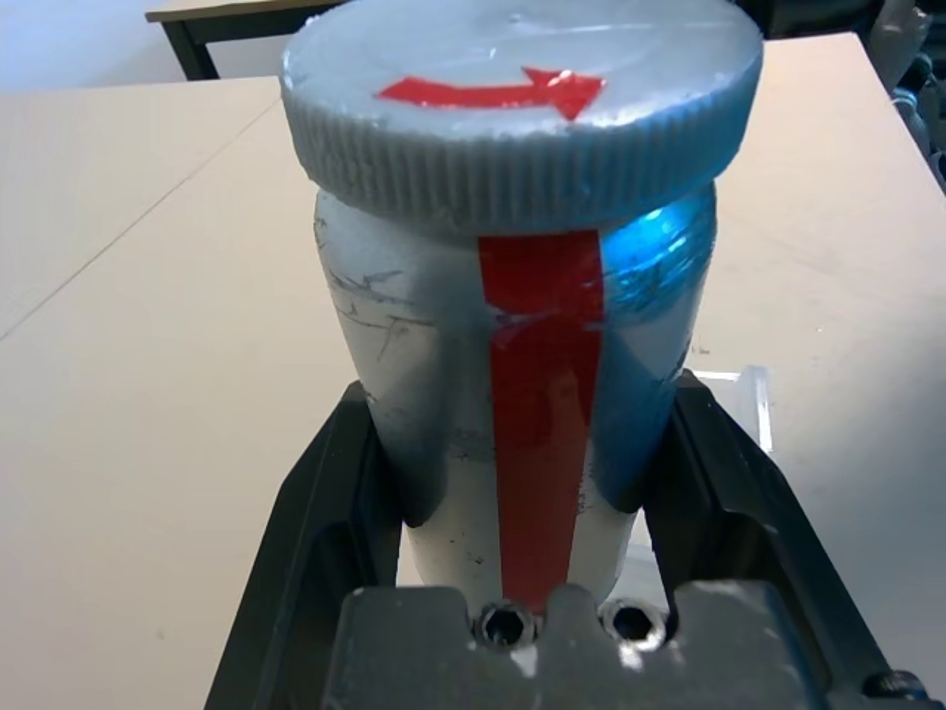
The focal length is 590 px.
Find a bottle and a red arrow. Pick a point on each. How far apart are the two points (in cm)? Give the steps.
Bottle: at (430, 372), depth ≈ 7.9 cm
Red arrow: at (495, 92), depth ≈ 6.1 cm
Gap across the image ≈ 3.1 cm
Depth gap = 7.9 - 6.1 = 1.8 cm
Straight-line distance = √(gap across the image² + depth gap²) = √(3.1² + 1.8²) = 3.6 cm
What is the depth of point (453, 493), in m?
0.10
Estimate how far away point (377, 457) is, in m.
0.10
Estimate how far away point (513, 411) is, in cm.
8.0
